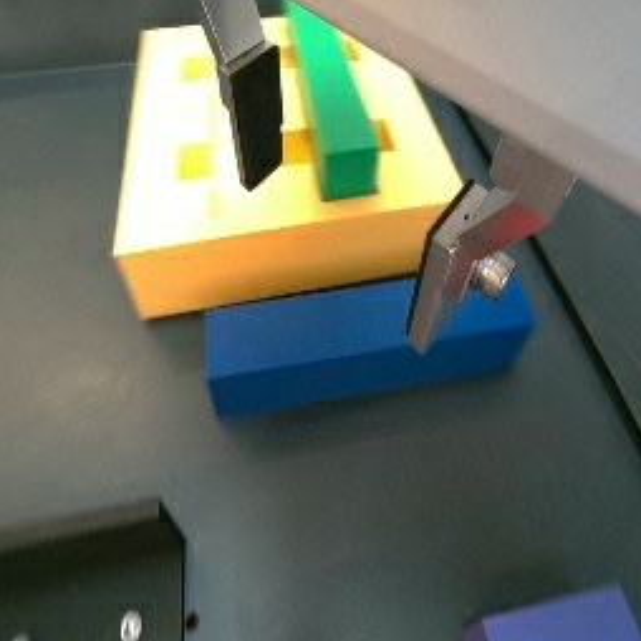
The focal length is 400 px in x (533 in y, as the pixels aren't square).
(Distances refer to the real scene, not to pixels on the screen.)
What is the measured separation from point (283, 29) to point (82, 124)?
0.705 ft

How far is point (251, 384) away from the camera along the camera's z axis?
0.227 meters

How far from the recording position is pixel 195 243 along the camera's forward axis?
24.3 cm

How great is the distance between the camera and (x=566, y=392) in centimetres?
26.2

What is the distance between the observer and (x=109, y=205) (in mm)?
334

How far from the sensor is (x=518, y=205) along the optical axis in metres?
0.100

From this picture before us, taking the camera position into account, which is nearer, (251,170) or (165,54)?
(251,170)

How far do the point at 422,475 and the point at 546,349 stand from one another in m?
0.120

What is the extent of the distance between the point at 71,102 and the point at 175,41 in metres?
0.139

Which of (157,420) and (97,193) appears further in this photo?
(97,193)

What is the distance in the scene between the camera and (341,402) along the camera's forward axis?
0.832 feet

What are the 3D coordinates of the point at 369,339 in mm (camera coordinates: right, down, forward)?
(29, 8, 232)

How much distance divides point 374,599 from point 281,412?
0.313 feet

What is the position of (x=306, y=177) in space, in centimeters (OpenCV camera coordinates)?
(-1.0, -7.4, 27.3)

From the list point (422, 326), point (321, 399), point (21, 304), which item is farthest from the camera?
point (21, 304)

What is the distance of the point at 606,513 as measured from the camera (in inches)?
8.90

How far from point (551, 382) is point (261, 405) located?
7.60 inches

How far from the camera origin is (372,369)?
0.790ft

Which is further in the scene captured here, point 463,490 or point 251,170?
point 463,490

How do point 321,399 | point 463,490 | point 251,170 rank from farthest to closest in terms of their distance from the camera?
point 321,399 > point 463,490 > point 251,170

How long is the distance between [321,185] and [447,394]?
132 millimetres

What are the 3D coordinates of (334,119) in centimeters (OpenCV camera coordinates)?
(0.9, -9.9, 25.9)

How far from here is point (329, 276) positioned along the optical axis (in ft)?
0.939
